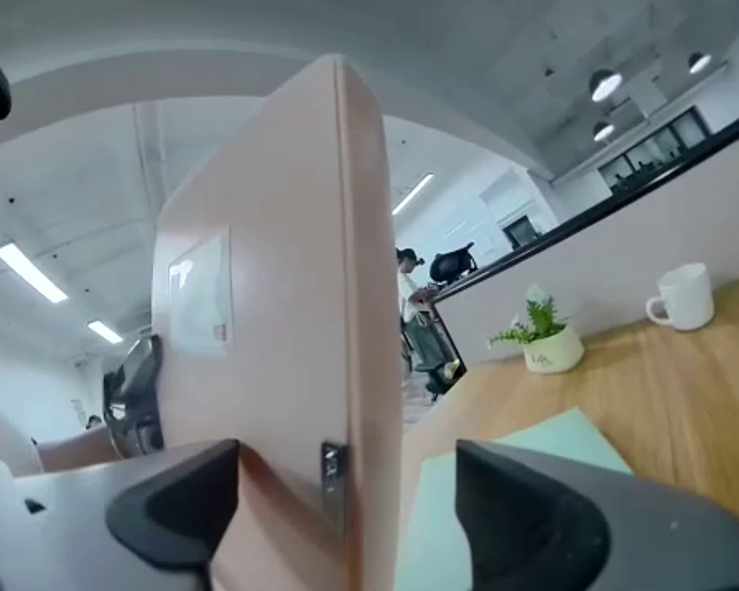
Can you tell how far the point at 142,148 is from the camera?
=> Around 157.0 centimeters
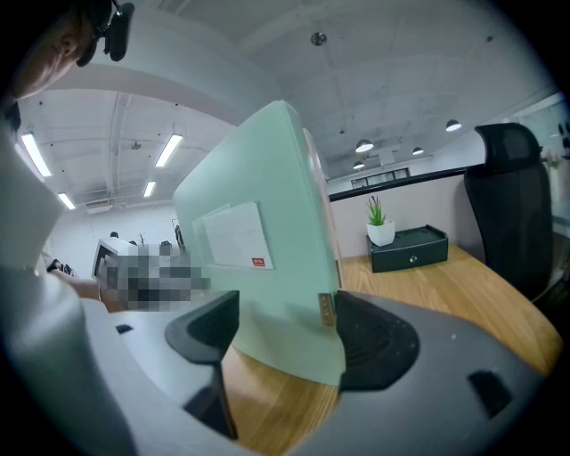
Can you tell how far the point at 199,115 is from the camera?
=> Around 220.9 centimeters
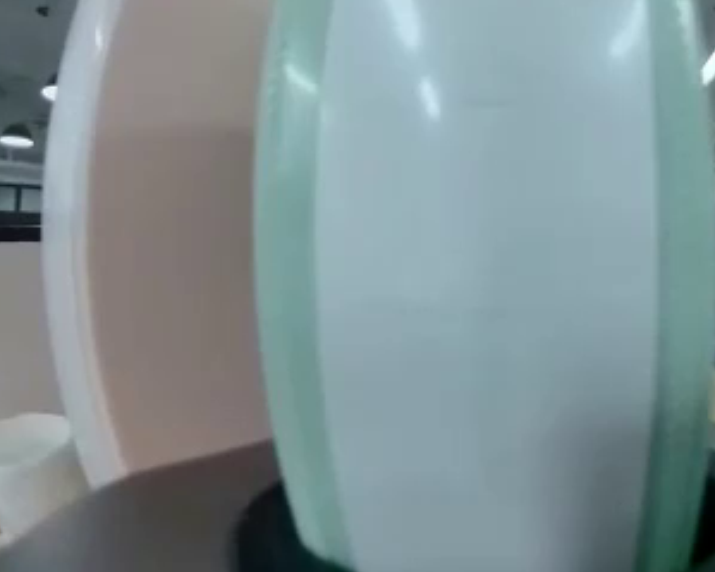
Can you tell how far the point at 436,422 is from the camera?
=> Around 6.0 centimeters
